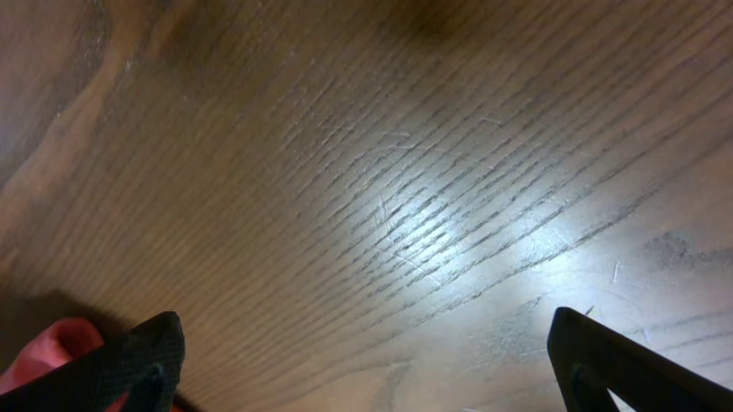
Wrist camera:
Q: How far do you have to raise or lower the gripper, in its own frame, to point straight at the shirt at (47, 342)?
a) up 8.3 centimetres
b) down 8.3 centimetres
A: b) down 8.3 centimetres
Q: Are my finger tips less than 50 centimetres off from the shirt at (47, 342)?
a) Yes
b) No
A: a) Yes
